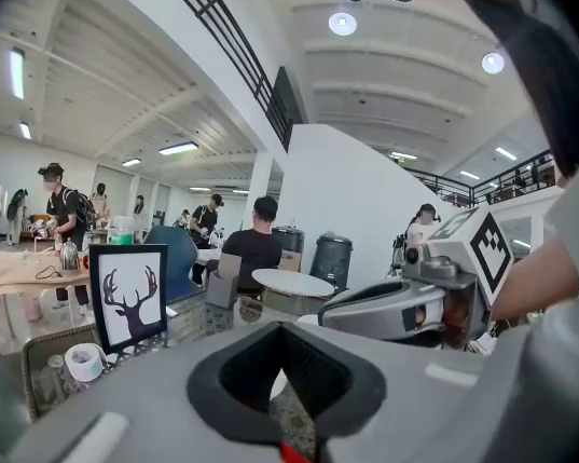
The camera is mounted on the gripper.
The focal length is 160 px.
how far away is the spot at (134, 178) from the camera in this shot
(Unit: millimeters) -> 3891 millimeters.
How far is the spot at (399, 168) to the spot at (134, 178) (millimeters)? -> 7283 millimeters.
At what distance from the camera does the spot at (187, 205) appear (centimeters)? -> 554.2 centimeters.
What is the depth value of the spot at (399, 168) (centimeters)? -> 279.7 centimeters.
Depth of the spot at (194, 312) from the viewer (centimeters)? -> 39.1 centimeters.
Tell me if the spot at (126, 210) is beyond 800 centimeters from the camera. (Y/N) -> N.
